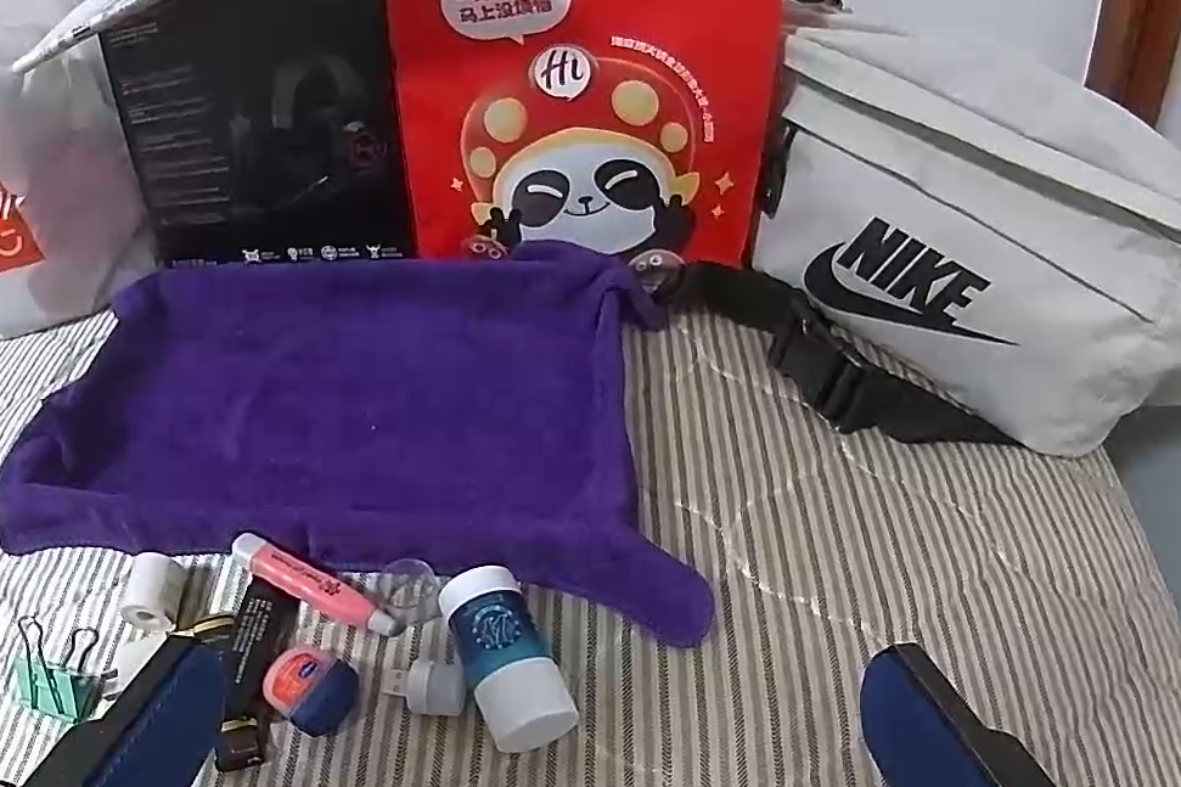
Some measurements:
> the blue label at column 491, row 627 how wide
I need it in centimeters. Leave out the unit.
3.3
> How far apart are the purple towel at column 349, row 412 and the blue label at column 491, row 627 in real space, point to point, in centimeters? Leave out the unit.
18.3
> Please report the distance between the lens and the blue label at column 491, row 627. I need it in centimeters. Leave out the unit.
29.8
